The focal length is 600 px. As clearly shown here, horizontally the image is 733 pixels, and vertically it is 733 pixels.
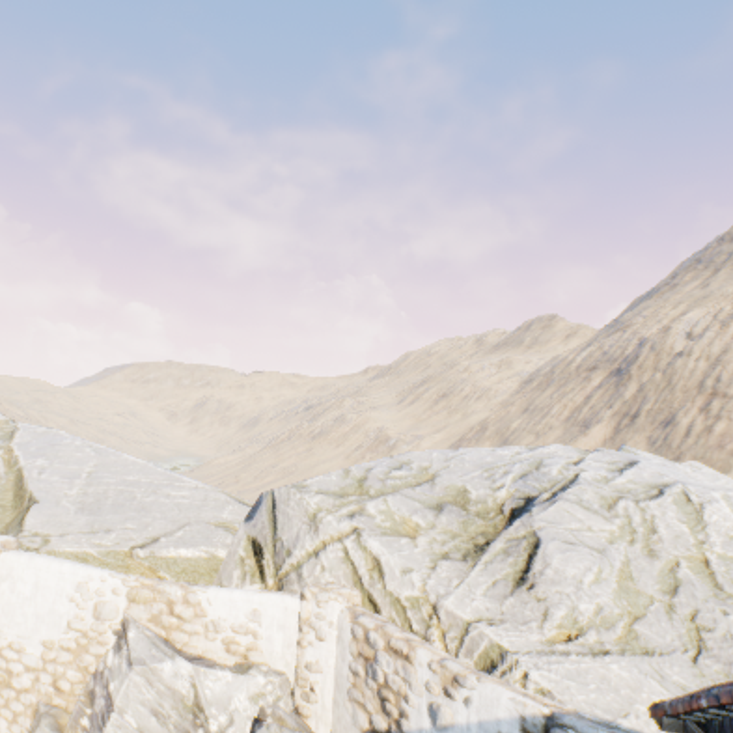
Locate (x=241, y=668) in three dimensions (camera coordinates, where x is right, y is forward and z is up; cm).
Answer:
(-190, 881, -445)

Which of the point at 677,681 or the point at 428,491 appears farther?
the point at 428,491

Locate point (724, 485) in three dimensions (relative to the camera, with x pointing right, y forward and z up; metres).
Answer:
(8.39, 15.84, -2.83)

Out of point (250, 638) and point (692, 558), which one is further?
point (692, 558)

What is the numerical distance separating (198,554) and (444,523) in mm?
5348

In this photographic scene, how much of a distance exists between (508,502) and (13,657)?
9525mm

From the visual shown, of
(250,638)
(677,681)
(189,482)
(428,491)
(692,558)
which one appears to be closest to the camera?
(677,681)

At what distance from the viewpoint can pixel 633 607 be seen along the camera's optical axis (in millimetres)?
9430

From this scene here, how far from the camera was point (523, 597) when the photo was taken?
9.19 meters

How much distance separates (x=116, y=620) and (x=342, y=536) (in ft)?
13.1

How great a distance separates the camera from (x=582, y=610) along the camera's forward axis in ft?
29.4

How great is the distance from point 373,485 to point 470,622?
4864mm

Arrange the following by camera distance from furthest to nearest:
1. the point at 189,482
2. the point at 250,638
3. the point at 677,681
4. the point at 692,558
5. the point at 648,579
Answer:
the point at 189,482 > the point at 692,558 > the point at 648,579 > the point at 250,638 > the point at 677,681

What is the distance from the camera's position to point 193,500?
49.3ft

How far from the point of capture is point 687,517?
11.9m

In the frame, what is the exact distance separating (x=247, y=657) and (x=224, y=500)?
647 centimetres

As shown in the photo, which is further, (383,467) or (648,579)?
(383,467)

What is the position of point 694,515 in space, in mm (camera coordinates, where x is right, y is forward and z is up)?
(5797, 11909, -2682)

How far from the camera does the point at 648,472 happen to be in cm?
1488

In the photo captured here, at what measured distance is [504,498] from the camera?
12788 mm

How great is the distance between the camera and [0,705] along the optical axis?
9.47 meters

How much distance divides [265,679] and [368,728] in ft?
5.60

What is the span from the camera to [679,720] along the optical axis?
5.55m
